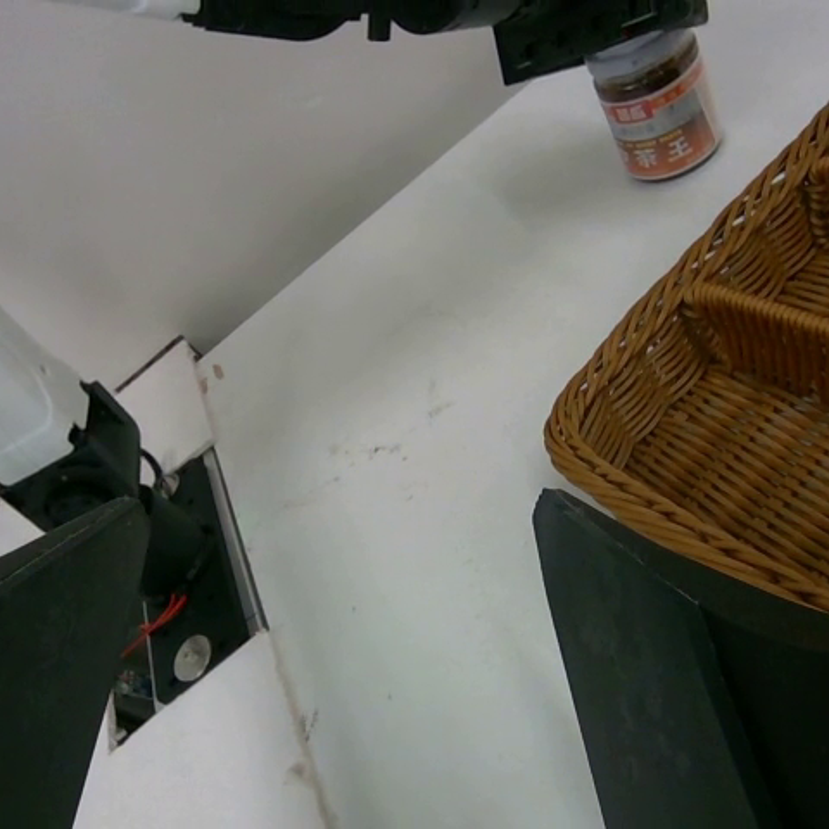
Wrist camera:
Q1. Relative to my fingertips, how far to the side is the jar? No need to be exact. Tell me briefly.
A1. Best guess: 18 cm to the right.

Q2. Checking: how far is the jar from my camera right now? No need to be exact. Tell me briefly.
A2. Maybe 40 cm.

